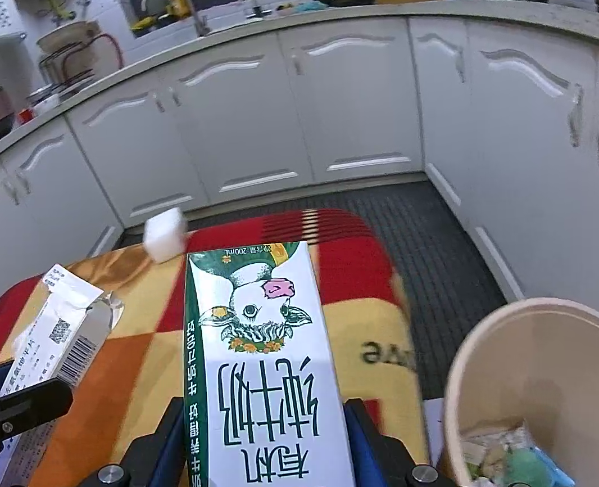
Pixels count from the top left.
What distance is the spot at (x=124, y=252) from the camera at? Answer: 15.8 inches.
By what amount is the spot at (x=146, y=102) deeper than the spot at (x=156, y=309)? Answer: 35.2 inches.
Which is closest to the camera between the spot at (x=75, y=425) and the spot at (x=35, y=405)? Answer: The spot at (x=35, y=405).
please estimate depth for the spot at (x=280, y=436) Answer: 3.4 inches.
Find the distance between the spot at (x=35, y=405) and the spot at (x=124, y=252). Answer: 12.5 inches.
How far back from the lens is the spot at (x=17, y=348)? Answer: 9.8 inches.
